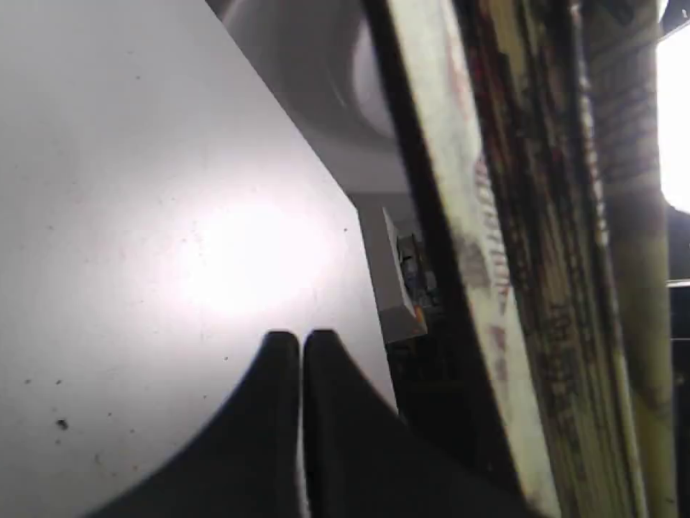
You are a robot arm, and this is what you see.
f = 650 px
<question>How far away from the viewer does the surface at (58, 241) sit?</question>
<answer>21 centimetres</answer>
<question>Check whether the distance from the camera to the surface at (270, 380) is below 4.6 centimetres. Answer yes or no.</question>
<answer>No</answer>
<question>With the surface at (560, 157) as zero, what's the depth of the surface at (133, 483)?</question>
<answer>4 centimetres</answer>
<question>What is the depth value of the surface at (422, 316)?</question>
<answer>249 centimetres</answer>
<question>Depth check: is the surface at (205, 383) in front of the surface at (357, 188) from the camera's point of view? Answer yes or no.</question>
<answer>Yes</answer>
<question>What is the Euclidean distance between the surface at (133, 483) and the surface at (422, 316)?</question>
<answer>230 centimetres</answer>
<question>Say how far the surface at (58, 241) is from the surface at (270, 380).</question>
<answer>15 centimetres</answer>
